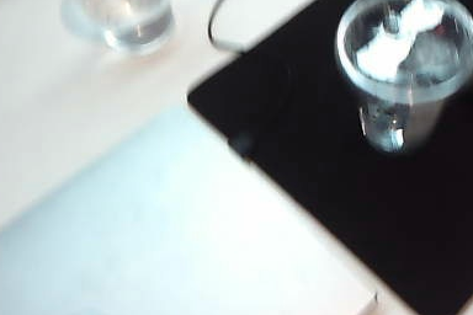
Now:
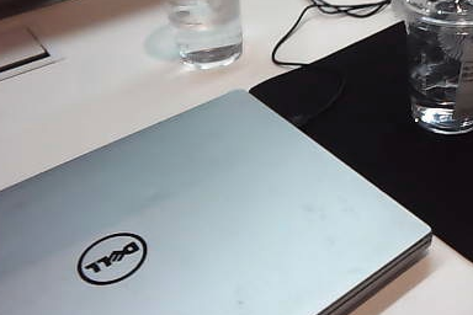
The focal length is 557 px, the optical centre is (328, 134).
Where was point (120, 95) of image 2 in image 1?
[46, 100]
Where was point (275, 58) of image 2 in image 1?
[212, 34]
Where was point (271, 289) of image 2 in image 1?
out of view
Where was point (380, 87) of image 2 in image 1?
[327, 83]
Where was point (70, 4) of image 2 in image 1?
out of view
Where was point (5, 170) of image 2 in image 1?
out of view
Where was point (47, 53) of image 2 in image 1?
out of view
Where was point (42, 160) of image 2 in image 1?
out of view
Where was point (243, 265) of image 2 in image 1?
out of view
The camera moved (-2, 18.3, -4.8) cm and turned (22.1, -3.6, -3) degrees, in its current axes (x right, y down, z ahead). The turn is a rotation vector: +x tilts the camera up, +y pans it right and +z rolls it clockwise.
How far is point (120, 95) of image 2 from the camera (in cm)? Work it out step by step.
In image 1: (46, 100)
Lens distortion: small
Corrected for the turn = (46, 100) rotated by (-22.1, 3.6, 3) degrees = (73, 305)
Disparity in y = 305 - 95 = 210 px
Pixels from centre = 305 - 134 = 171 px
Depth = (focal length × move down - pixels from centre × move ahead) / disparity = (557 × 18.3 - 171 × (-4.8)) / 210 = (10193.1 - (-820.8)) / 210 = 11013.9 / 210 = 52.4 cm
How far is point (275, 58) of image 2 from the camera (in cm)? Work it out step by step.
In image 1: (212, 34)
Lens distortion: small
Corrected for the turn = (212, 34) rotated by (-22.1, 3.6, 3) degrees = (248, 246)
Disparity in y = 246 - 58 = 188 px
Pixels from centre = 246 - 134 = 112 px
Depth = (focal length × move down - pixels from centre × move ahead) / disparity = (557 × 18.3 - 112 × (-4.8)) / 188 = (10193.1 - (-537.6)) / 188 = 10730.7 / 188 = 57.1 cm
